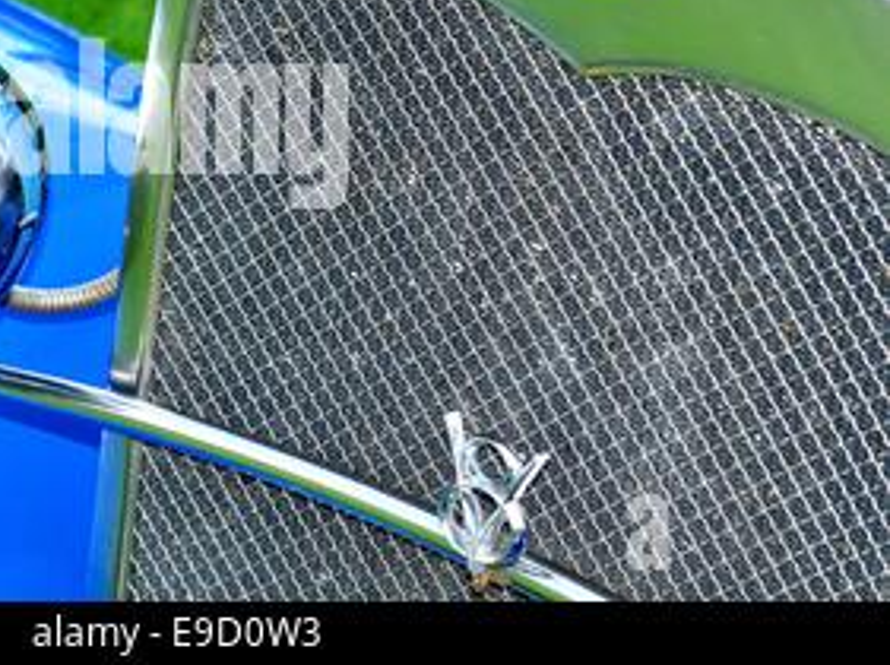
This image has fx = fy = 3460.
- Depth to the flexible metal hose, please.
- Approximately 6.3 feet
